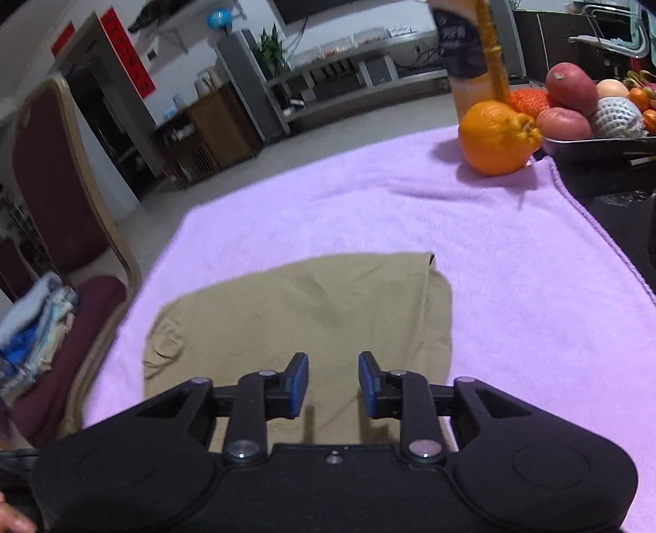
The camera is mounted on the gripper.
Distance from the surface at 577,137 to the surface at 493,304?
The distance is about 274 millimeters.
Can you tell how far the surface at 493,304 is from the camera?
It's roughly 225 millimeters from the lens.
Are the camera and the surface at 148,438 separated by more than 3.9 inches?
No
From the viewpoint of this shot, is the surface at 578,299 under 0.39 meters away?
Yes
